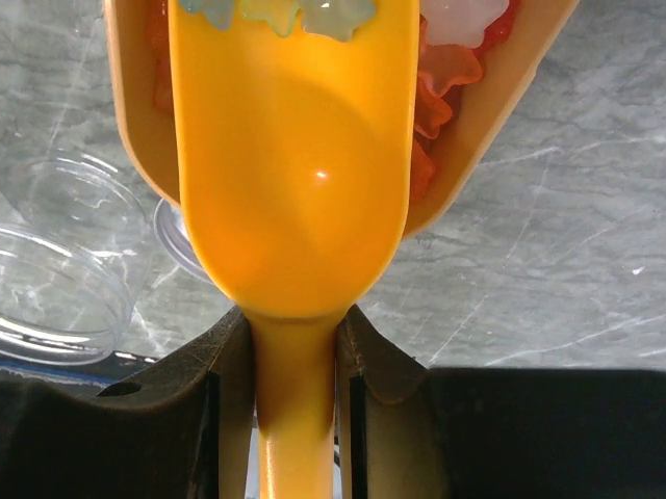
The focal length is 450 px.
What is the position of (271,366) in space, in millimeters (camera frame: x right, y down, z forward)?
(-17, 31, 120)

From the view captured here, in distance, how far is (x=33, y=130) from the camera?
18.3 cm

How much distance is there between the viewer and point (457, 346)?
303mm

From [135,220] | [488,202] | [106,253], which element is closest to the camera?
[488,202]

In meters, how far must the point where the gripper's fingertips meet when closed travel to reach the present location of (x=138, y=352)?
0.248

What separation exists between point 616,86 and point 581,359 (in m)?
0.209

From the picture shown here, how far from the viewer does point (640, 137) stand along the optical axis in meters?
0.170

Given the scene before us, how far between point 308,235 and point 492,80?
6.5 centimetres

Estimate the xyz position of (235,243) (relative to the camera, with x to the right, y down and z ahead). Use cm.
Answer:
(-2.4, -0.1, 11.2)

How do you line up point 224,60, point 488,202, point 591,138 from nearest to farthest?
1. point 224,60
2. point 591,138
3. point 488,202

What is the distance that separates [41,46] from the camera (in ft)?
0.505

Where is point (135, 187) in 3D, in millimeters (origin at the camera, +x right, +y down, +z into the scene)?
(-91, -29, 205)

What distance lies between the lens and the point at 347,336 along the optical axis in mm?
105

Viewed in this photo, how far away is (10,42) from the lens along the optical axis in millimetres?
153

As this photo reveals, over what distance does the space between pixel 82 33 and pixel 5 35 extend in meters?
0.029

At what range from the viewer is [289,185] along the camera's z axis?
0.109 metres

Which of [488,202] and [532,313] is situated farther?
[532,313]

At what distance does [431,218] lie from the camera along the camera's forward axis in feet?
0.477

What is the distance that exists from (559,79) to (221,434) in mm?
152

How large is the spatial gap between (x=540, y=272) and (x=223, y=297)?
179 mm

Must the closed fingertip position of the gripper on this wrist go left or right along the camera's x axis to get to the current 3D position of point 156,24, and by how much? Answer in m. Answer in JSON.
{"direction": "left", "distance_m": 0.034}

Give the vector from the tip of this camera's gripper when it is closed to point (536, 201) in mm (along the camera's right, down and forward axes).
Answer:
(99, -39, 49)

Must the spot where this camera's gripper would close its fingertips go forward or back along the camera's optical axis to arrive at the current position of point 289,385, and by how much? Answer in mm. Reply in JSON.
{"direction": "back", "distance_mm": 28}

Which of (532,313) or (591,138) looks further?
(532,313)

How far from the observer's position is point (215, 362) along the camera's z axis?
0.088 meters

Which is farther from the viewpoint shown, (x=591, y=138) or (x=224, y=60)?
(x=591, y=138)

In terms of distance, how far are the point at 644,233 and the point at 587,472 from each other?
8.66 inches
